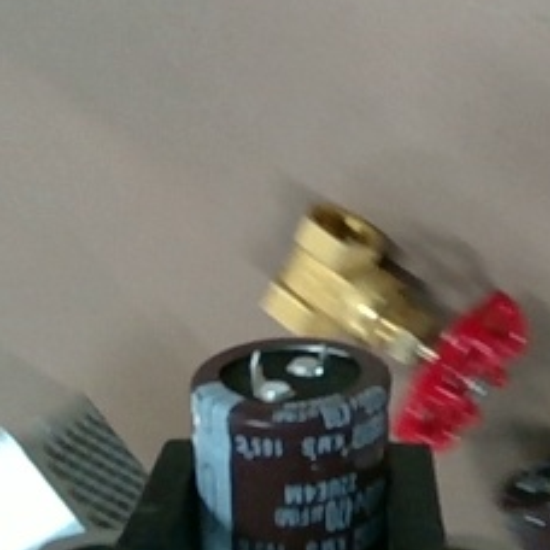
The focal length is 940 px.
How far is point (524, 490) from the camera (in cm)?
27.8
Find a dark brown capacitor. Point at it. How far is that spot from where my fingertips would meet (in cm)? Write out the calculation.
Where the fingertips would meet: pixel (294, 527), depth ~ 16.4 cm
Dark brown capacitor: pixel (290, 515), depth ~ 13.1 cm
Forward = object depth - fingertip depth = 13.1 - 16.4 = -3.3 cm
Right of the fingertips ~ 0.2 cm
Down from the fingertips ~ -1.5 cm
Distance = sqrt(forward**2 + right**2 + down**2) = sqrt((-3.3)**2 + 0.2**2 + (-1.5)**2) = 3.6 cm
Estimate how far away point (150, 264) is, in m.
0.315
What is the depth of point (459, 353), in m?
0.246
